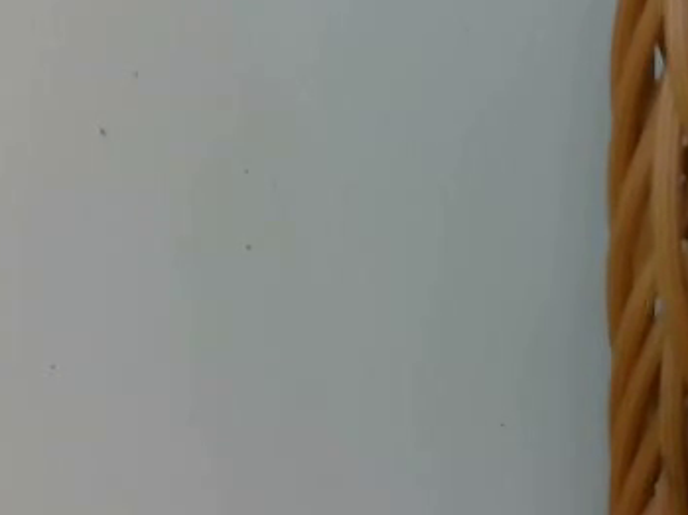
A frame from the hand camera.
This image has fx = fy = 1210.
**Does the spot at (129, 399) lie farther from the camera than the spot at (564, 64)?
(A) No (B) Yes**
A

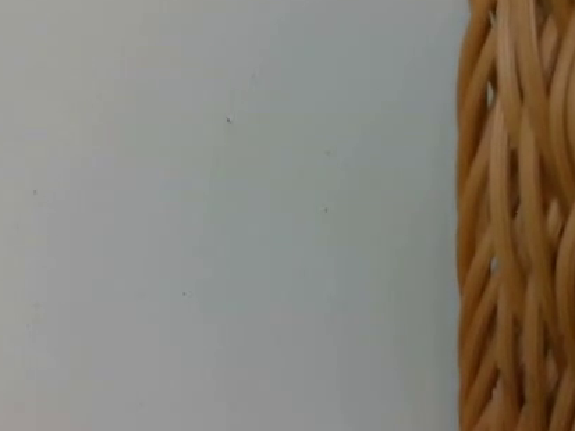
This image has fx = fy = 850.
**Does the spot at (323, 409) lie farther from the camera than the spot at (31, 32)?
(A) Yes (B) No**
A

